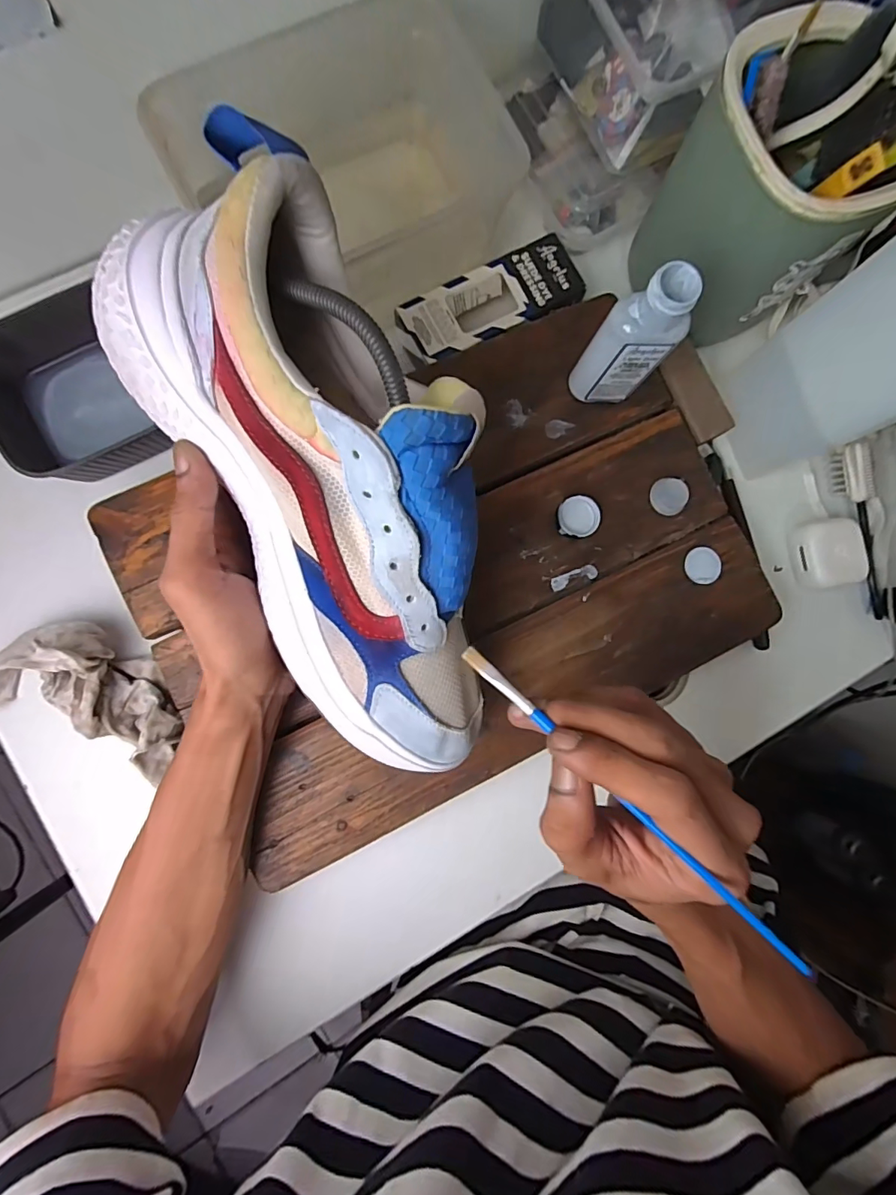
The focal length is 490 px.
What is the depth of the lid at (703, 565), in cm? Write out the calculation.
Edge pixels: (703, 546), (703, 585)
Actual span ≈ 2.9 cm
Span in the image = 585 - 546 = 39 px
Depth = focal length · actual span / span in the image = 490 · 2.9 / 39 = 36.4 cm
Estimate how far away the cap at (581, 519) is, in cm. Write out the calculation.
Edge pixels: (556, 516), (601, 516)
Actual span ≈ 3.2 cm
Span in the image = 601 - 556 = 45 px
Depth = focal length · actual span / span in the image = 490 · 3.2 / 45 = 34.8 cm
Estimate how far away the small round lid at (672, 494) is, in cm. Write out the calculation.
Edge pixels: (648, 496), (690, 496)
Actual span ≈ 3.0 cm
Span in the image = 690 - 648 = 42 px
Depth = focal length · actual span / span in the image = 490 · 3.0 / 42 = 35.0 cm
